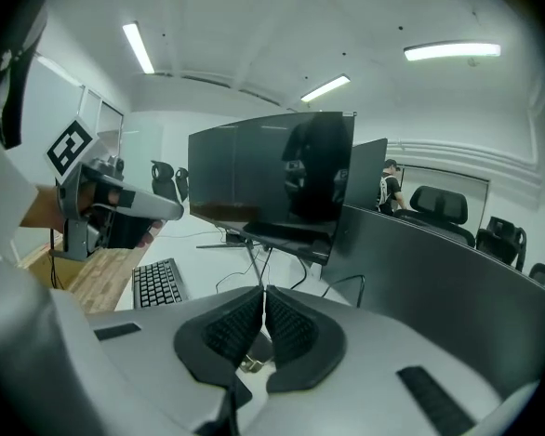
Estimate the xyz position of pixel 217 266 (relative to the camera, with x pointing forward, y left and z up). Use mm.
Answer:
(442, 186, -164)

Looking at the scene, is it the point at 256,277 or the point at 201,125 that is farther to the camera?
the point at 201,125

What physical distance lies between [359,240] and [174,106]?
163.76 inches

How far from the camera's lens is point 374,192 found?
0.352 meters

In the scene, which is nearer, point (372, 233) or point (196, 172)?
point (372, 233)

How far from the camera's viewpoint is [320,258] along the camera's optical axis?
348mm

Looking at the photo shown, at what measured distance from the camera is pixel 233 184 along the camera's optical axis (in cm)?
43.1

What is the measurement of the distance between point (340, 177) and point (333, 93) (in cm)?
405.7

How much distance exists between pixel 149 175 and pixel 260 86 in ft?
11.384

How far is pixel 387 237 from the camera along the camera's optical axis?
0.240 meters

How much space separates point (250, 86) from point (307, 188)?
4.175m

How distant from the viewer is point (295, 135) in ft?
0.997

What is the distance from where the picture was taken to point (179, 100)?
7.682ft

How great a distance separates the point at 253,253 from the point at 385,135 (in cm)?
363.0

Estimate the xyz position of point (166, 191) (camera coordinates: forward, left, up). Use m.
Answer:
(0.990, 0.888, 0.225)

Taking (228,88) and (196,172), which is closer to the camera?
(196,172)

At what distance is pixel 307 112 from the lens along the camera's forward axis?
27.5 centimetres

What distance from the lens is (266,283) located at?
0.403 metres

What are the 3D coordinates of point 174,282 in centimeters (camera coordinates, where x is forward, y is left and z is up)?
(30.8, 26.0, -17.2)

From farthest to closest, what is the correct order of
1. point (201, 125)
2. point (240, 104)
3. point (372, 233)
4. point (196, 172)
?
point (240, 104)
point (201, 125)
point (196, 172)
point (372, 233)

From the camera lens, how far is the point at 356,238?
30.8cm

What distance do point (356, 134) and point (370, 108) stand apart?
72.0 centimetres

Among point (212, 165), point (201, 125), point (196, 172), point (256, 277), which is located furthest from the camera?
point (201, 125)
